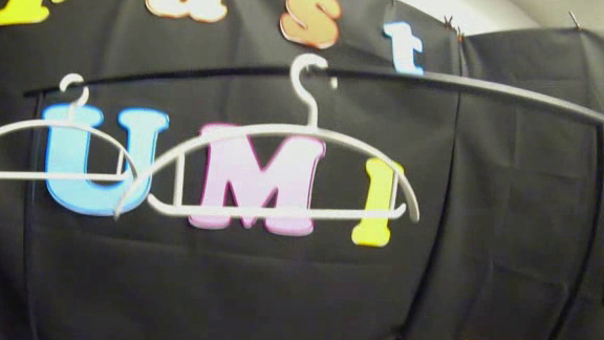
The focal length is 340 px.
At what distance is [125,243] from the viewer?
71.9 centimetres

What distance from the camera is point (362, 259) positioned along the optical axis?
1.011m

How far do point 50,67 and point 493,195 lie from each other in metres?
1.500

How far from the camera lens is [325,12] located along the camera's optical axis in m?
1.048

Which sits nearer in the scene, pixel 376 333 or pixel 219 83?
pixel 219 83

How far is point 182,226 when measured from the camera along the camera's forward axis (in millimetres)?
779

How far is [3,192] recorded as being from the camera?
59.7 cm

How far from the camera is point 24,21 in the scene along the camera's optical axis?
0.614 meters

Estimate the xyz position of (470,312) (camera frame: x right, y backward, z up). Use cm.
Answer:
(73.0, -112.7, -59.1)

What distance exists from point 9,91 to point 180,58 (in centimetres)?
48.4

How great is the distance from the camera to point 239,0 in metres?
0.925

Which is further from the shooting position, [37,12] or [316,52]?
[316,52]

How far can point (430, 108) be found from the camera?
1164 millimetres

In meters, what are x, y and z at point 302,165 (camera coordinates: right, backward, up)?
(0.003, -0.931, 0.015)

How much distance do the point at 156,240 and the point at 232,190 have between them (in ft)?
0.809

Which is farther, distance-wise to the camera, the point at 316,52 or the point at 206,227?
the point at 316,52

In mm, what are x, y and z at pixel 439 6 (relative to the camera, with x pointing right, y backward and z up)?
(748, -1381, 913)

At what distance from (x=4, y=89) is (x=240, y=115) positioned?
0.660 metres

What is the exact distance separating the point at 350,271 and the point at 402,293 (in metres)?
0.290

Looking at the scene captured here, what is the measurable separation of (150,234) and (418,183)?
0.876m

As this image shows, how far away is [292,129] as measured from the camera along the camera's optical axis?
0.352 m
